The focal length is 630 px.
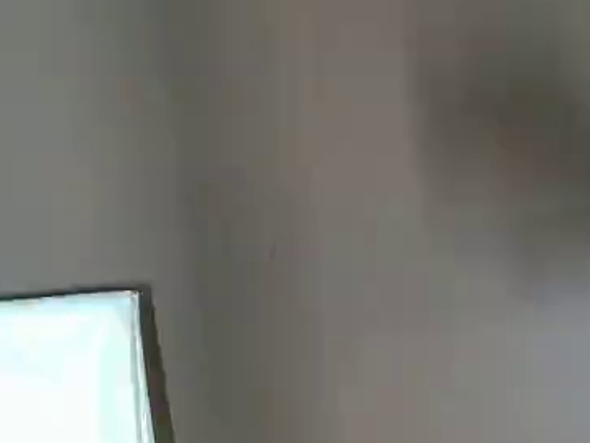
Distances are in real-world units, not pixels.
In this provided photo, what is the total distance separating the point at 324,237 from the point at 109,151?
0.231 meters

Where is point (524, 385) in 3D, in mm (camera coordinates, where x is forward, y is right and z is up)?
(641, 244, -175)

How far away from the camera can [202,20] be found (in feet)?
2.099

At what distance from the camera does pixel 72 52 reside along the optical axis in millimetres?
649

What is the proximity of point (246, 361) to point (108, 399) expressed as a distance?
0.147 meters

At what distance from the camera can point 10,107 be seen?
65.6 cm

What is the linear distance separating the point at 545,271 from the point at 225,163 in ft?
1.141

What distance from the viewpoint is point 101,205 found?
0.658 m

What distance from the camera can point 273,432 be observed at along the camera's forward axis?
66.1 centimetres

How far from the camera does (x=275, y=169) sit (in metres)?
0.644

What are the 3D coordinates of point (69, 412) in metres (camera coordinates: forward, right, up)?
(0.667, -0.234, -0.201)

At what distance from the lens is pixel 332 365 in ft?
2.141

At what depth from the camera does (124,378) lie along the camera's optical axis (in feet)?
2.151

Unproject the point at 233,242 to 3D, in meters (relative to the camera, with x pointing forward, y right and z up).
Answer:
(0.652, -0.061, -0.022)

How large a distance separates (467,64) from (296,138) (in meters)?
0.186

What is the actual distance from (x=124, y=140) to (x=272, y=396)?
0.303 m

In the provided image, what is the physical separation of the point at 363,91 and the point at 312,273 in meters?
0.190

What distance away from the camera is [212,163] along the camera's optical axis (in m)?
0.648
